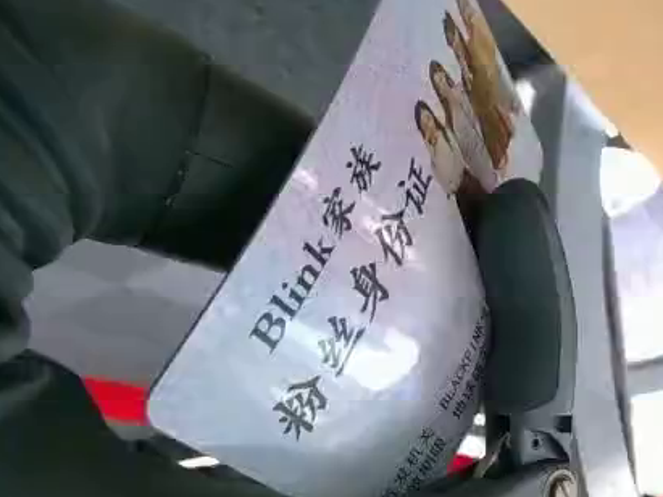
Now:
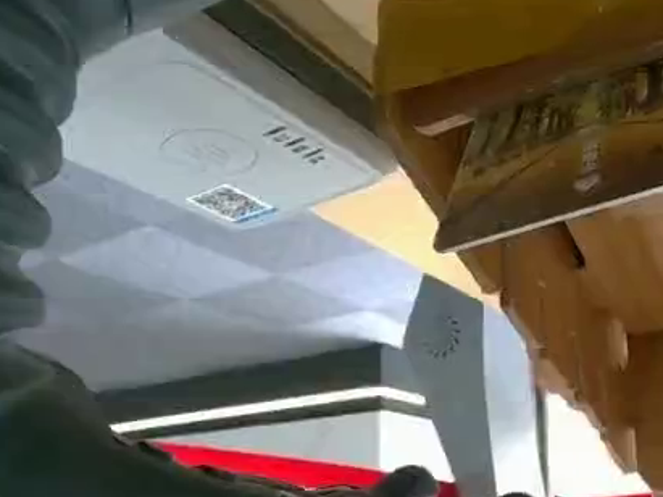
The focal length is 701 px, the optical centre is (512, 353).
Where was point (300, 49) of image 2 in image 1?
out of view
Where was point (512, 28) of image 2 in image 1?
out of view
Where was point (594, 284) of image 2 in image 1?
out of view
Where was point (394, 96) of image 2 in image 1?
out of view
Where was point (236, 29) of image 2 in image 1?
out of view
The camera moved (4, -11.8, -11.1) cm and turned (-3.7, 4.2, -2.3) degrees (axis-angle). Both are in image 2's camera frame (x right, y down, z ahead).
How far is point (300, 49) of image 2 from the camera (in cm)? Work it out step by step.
Match in image 1: out of view, so can't triangulate
Depth: about 21.4 cm
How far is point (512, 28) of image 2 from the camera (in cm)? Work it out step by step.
Match in image 1: out of view, so can't triangulate
Depth: about 14.4 cm
